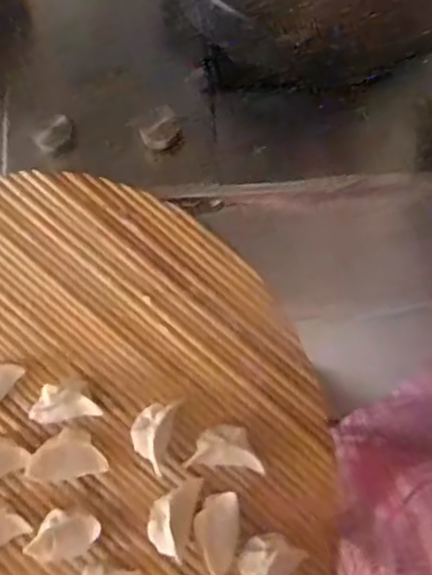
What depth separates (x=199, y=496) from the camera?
0.524m

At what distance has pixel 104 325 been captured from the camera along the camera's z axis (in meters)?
0.546

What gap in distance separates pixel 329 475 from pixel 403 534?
8.8 centimetres

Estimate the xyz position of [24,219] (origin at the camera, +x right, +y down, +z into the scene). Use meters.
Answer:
(-0.180, -0.064, 0.549)

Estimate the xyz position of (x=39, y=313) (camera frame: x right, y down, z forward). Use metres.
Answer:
(-0.160, 0.022, 0.545)

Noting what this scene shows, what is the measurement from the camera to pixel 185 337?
1.795 ft

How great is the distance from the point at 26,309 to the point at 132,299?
0.096 metres

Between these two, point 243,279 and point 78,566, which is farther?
point 243,279

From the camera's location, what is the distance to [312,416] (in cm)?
55.0

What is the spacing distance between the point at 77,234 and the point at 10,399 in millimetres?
152

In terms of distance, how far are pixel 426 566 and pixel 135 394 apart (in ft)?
0.809

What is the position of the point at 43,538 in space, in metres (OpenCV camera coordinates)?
(-0.134, 0.187, 0.496)

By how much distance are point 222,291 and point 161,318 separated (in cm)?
6.1

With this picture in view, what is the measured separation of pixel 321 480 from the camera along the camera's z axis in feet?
1.783

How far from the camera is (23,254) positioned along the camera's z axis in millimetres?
550

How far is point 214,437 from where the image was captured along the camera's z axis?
0.519 metres

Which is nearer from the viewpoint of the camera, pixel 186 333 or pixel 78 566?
pixel 78 566

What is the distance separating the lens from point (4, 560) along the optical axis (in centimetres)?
50.3

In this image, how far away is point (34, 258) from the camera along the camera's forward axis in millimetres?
549

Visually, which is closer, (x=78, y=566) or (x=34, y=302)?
(x=78, y=566)

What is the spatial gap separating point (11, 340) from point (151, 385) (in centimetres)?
13.2
